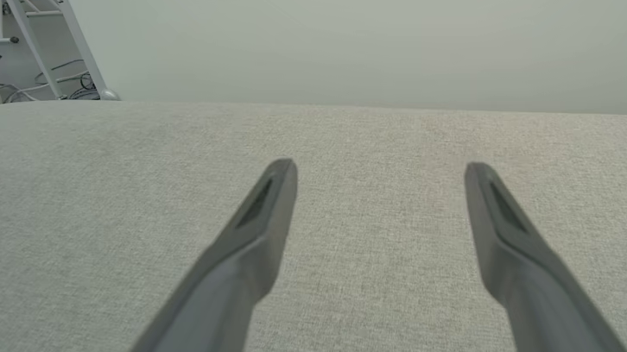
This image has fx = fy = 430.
Give me the range from the camera to the spot at pixel [303, 78]. Report lengths in mm. Return JSON. -> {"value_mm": 707}
closer one? the spot at pixel [32, 323] / the spot at pixel [265, 40]
Return JSON. -> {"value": "spot at pixel [32, 323]"}
How far away does the spot at pixel [391, 214] sit from the point where this was shot? Report lengths in mm. Return JSON. -> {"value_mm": 309}
Tell me the distance from the viewpoint to the spot at pixel [324, 198]. Report lengths in mm. Return JSON. -> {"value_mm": 333}
Taking 200 mm as the threshold, is the spot at pixel [206, 142] beyond it from the camera? Return JSON. -> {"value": true}
Please verify whether the lens is less than 480 mm from the spot at pixel [484, 108]. Return JSON. -> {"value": false}
Measure the straight-line distance from the spot at pixel [303, 78] to the spot at pixel [32, 323]. Report lengths in mm. Return JSON. -> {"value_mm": 516}
